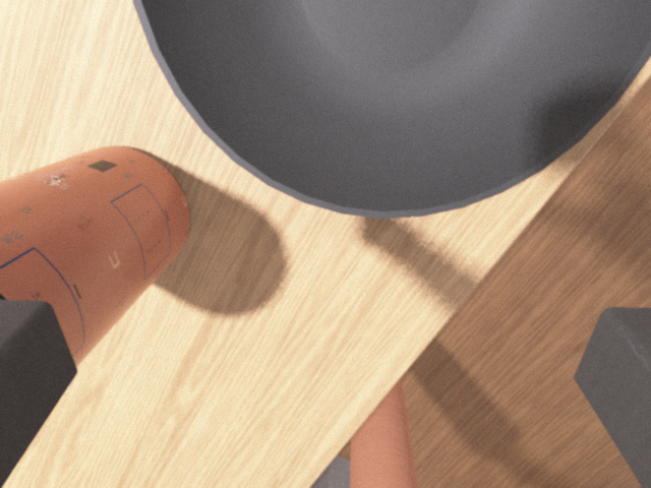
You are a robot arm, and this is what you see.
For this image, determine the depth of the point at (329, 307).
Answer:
23.8 cm.
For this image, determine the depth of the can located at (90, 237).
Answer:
14.1 cm.
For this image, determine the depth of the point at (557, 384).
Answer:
113.9 cm.
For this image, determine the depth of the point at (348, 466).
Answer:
126.8 cm.
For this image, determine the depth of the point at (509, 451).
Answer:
124.3 cm.
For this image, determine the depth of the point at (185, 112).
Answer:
20.1 cm.
